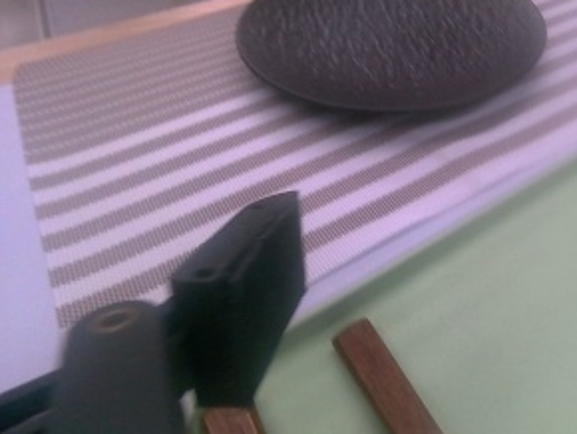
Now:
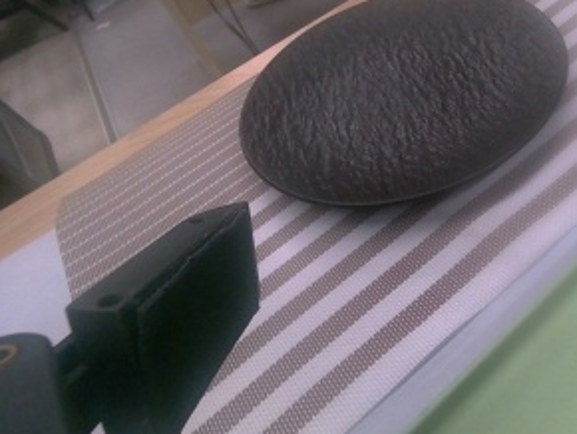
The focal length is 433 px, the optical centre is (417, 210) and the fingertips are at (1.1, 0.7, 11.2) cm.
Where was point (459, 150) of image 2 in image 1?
[440, 89]
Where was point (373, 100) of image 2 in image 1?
[367, 38]
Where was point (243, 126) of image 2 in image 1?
[241, 29]
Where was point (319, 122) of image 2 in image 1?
[313, 44]
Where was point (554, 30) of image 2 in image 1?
[538, 16]
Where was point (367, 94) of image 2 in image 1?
[362, 33]
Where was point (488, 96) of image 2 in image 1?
[472, 56]
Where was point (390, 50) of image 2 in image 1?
[390, 3]
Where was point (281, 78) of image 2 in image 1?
[283, 1]
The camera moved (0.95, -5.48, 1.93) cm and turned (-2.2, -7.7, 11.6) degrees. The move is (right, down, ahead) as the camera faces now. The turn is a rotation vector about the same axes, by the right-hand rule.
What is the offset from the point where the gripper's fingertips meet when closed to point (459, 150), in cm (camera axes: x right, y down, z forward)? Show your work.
Match in image 1: (440, 89)
Lens distortion: small
Corrected for the turn = (440, 89) rotated by (2.2, 7.7, -11.6) degrees = (472, 61)
Parallax in y = 61 − 150 = -89 px
Pixels from centre = 61 − 210 = -149 px
Depth = (focal length × move down − pixels from centre × move ahead) / parallax = (433 × (-5.48) − (-149) × 1.93) / (-89) = (-2372.84 − (-287.57)) / (-89) = -2085.27 / (-89) = 23.4 cm
Right of the camera = (x − centre x) × depth / focal length = (459 − 417) × 23.4 / 433 = 2.3 cm
Down from the camera = (y − centre y) × depth / focal length = (150 − 210) × 23.4 / 433 = -3.2 cm
From the fingertips = (right, down, depth) − fingertips = (2.3, -3.2, 23.4) − (1.1, 0.7, 11.2) = (1.2, -3.9, 12.2) cm
Between the fingers? no
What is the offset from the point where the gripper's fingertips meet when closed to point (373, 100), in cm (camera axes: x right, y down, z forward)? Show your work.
Match in image 1: (367, 38)
Lens distortion: small
Corrected for the turn = (367, 38) rotated by (2.2, 7.7, -11.6) degrees = (389, 29)
Parallax in y = 29 − 100 = -71 px
Pixels from centre = 29 − 210 = -181 px
Depth = (focal length × move down − pixels from centre × move ahead) / parallax = (433 × (-5.48) − (-181) × 1.93) / (-71) = (-2372.84 − (-349.33)) / (-71) = -2023.51 / (-71) = 28.5 cm
Right of the camera = (x − centre x) × depth / focal length = (373 − 417) × 28.5 / 433 = -2.9 cm
Down from the camera = (y − centre y) × depth / focal length = (100 − 210) × 28.5 / 433 = -7.2 cm
From the fingertips = (right, down, depth) − fingertips = (-2.9, -7.2, 28.5) − (1.1, 0.7, 11.2) = (-4.0, -7.9, 17.3) cm
Between the fingers? no
